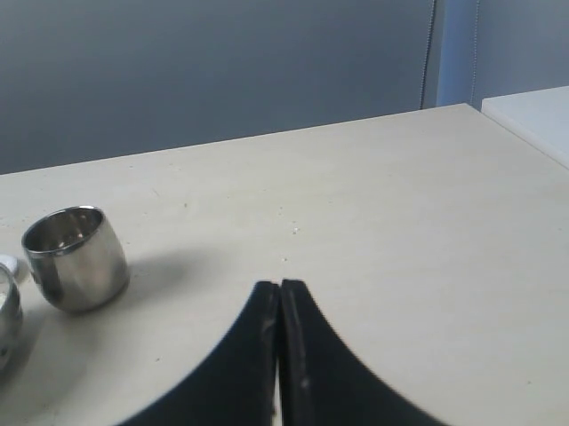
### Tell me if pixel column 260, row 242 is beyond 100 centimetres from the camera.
No.

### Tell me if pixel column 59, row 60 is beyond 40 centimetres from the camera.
Yes.

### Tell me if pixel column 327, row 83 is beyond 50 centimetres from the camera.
Yes.

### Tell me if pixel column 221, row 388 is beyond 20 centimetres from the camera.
No.

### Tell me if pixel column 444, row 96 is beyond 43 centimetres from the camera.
Yes.

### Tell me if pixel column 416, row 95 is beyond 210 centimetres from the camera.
No.

